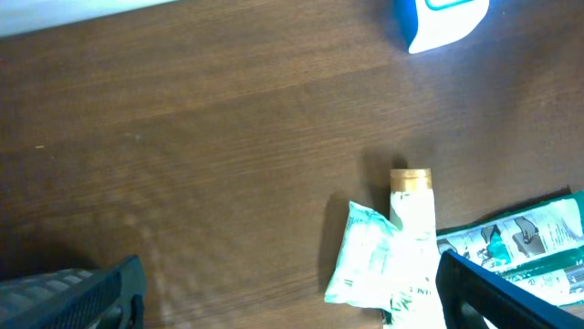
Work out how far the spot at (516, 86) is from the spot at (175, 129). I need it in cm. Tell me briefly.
The distance of the spot at (516, 86) from the spot at (175, 129) is about 47.1 centimetres.
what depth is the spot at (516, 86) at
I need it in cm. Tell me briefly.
In this image, the depth of the spot at (516, 86) is roughly 40.7 centimetres.
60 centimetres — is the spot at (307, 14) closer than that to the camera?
Yes
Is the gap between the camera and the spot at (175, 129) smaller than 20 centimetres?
No
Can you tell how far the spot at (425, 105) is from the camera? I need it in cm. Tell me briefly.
The distance between the lens and the spot at (425, 105) is 40.2 centimetres.
